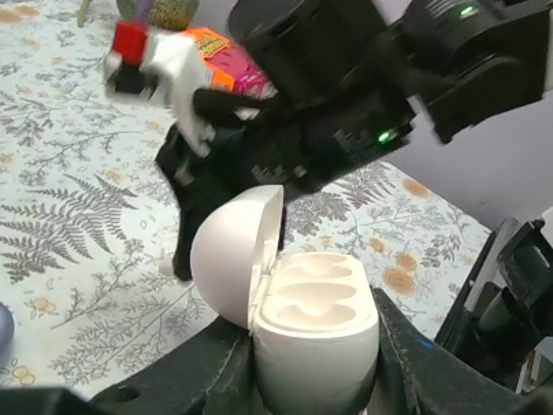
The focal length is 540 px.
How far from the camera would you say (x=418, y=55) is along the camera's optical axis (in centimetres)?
29.2

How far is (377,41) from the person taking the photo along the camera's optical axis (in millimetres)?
277

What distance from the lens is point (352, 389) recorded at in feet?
0.311

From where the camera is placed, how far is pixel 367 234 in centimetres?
63.4

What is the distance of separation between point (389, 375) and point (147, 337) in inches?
14.28

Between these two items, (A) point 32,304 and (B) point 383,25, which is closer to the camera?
(B) point 383,25

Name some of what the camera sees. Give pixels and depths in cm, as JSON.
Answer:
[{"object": "white charging case", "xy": [316, 330], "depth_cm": 9.3}]

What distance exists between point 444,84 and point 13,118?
1.540 feet

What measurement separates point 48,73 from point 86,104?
0.069 m

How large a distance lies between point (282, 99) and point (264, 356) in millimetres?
227

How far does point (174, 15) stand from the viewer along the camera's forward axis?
78.9cm

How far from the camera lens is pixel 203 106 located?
0.323 m

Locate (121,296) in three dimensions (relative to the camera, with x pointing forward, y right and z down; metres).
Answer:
(0.449, -0.126, 0.073)

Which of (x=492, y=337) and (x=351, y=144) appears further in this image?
(x=492, y=337)

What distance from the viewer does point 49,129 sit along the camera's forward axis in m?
0.586

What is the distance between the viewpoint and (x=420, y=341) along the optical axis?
3.90 inches

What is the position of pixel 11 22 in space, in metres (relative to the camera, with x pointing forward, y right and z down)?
(0.730, -0.339, -0.237)

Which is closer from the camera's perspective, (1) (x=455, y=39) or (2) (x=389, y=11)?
(1) (x=455, y=39)
